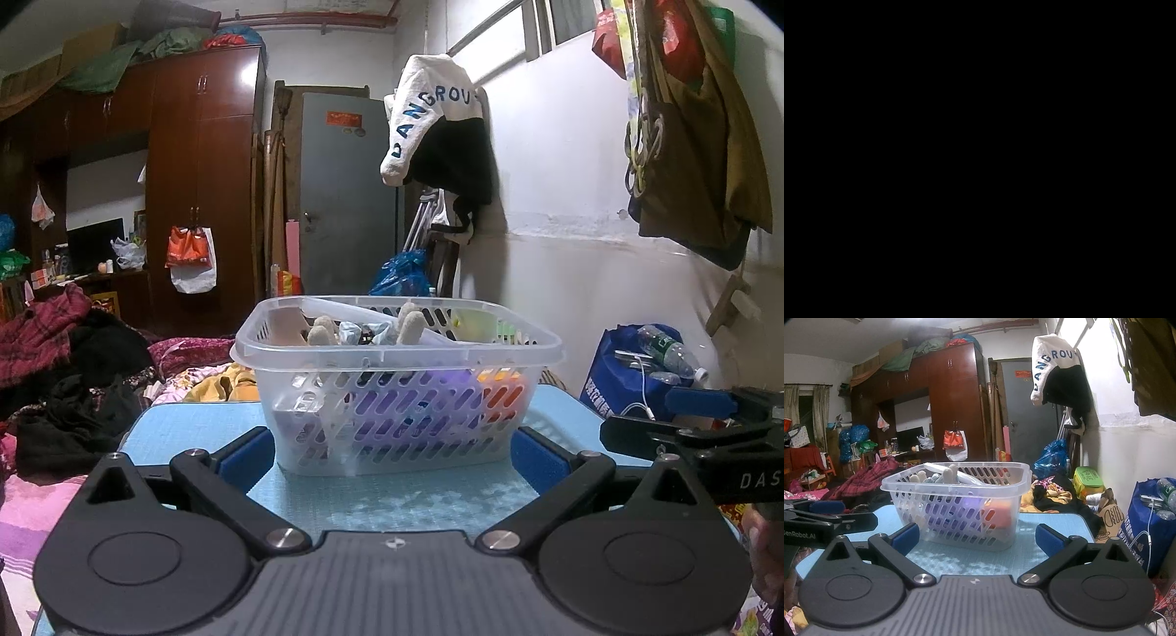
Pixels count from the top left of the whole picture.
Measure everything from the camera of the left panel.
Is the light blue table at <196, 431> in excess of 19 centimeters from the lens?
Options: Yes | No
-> Yes
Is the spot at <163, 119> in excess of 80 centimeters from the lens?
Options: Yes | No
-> Yes
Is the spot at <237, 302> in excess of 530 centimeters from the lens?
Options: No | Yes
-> No
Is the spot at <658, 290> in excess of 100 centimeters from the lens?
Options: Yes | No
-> No
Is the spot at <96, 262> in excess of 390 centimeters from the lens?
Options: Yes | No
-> No
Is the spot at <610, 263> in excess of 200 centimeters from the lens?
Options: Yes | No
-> No
